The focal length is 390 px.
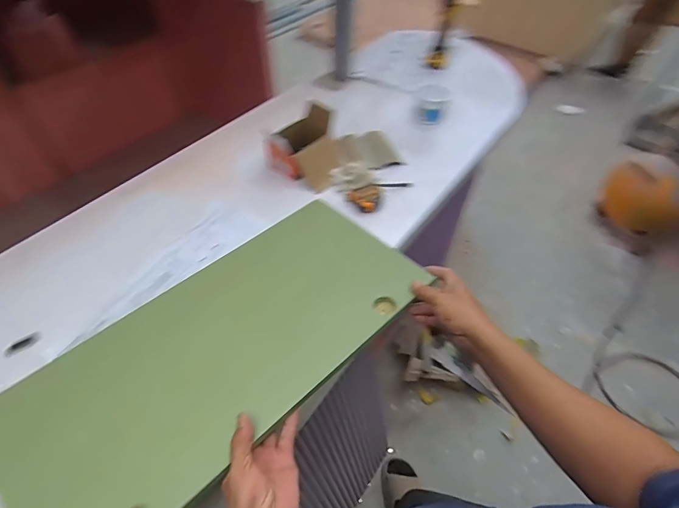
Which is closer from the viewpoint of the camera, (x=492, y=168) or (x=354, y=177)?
(x=354, y=177)

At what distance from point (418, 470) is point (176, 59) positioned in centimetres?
229.6

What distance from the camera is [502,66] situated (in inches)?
50.38

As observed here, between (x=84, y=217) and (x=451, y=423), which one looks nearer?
(x=84, y=217)

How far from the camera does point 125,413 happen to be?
2.153 ft

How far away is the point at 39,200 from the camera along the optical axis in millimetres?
2194

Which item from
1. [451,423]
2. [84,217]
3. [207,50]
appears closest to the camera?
[84,217]

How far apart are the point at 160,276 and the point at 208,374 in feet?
0.69

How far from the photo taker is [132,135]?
2.47 metres

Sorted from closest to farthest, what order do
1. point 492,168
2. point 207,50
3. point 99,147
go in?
point 492,168 → point 207,50 → point 99,147

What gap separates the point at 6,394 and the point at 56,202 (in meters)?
2.16

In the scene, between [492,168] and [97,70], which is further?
[97,70]

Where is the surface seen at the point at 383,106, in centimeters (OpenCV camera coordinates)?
(12.5, -42.5, 111.6)

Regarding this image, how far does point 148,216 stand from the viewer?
78.8 centimetres

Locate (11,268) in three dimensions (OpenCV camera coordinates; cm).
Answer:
(-58.3, 2.6, 69.0)

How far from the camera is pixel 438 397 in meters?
1.45

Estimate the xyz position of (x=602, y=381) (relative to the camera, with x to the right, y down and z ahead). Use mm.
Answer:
(1025, 499, 1513)

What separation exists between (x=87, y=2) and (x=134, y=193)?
158.1 centimetres

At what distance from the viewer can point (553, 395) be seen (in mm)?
454

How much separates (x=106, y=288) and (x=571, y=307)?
1.77 meters

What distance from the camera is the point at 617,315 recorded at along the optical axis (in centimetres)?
172.4

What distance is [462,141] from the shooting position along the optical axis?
3.299 ft

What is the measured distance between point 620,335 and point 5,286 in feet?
6.82
